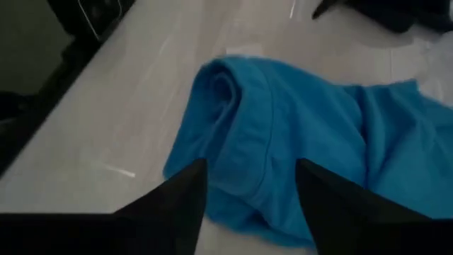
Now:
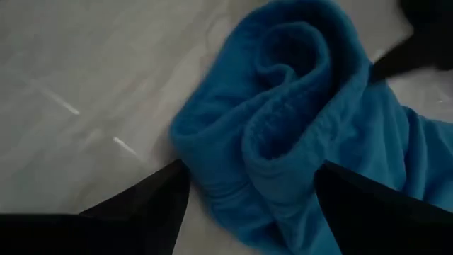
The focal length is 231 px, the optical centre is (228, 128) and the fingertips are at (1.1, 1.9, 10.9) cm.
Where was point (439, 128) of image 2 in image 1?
[395, 93]
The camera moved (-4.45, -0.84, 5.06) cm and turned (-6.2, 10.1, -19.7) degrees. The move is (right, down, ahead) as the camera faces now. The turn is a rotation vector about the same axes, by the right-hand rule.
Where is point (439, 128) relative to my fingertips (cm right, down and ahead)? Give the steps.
In image 1: (395, 93)
Lens distortion: small
Without the rotation = (395, 93) rotated by (6.2, -10.1, 19.7) degrees = (347, 119)
Shift in x = 347 - 439 = -92 px
Pixels from centre = 347 - 228 = 119 px
Depth = (focal length * move right - pixels from centre * move ahead) / shift = (231 * (-4.45) - 119 * 5.06) / (-92) = (-1027.95 - 602.14) / (-92) = -1630.09 / (-92) = 17.7 cm
Right of the camera: about 16.5 cm
Down from the camera: about 0.0 cm
From the fingertips = (right, down, depth) - fingertips = (16.5, 0.0, 17.7) - (1.1, 1.9, 10.9) = (15.4, -1.9, 6.8) cm
Between the fingers? no
